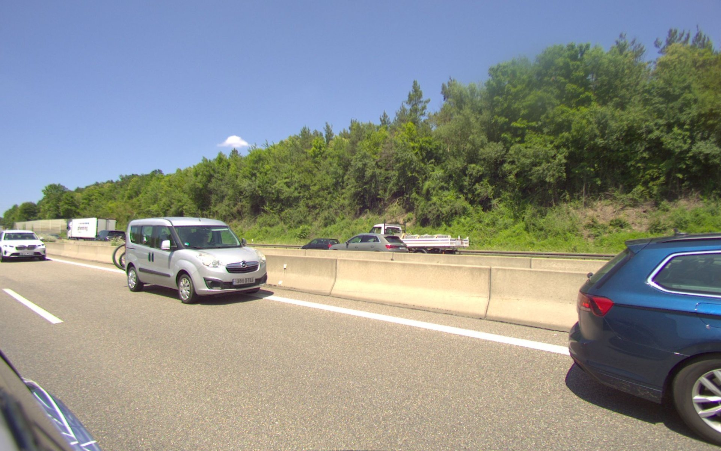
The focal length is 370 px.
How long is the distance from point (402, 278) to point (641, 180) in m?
30.6

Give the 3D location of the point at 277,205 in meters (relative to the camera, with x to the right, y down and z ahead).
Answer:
(-11.56, -2.72, 56.15)

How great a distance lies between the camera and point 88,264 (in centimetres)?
1912

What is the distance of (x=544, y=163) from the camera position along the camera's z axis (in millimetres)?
30736

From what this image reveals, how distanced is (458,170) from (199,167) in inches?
2199

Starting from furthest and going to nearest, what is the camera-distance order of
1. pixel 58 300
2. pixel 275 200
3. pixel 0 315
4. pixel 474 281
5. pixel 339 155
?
pixel 275 200
pixel 339 155
pixel 58 300
pixel 0 315
pixel 474 281

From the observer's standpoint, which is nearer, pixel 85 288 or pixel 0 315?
pixel 0 315

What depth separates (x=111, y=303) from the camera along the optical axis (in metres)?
8.01

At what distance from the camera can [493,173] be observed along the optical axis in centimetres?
3534

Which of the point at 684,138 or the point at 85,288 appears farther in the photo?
the point at 684,138

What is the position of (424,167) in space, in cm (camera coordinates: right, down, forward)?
(747, -584, 3991)

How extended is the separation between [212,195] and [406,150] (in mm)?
46731

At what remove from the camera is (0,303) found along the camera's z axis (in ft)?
26.4

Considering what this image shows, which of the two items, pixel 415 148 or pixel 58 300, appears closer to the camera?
pixel 58 300

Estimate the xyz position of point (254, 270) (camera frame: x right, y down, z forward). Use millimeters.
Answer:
(-2182, 974, 8167)

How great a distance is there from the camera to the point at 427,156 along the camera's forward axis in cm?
4175

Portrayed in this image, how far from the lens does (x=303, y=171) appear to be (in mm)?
53620

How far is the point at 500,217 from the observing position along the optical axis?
3400 centimetres

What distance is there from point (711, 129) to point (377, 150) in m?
31.0

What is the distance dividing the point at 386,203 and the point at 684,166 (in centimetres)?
2642

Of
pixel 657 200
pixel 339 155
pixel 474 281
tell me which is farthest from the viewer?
pixel 339 155

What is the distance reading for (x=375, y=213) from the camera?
4540cm

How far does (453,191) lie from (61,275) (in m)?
31.6
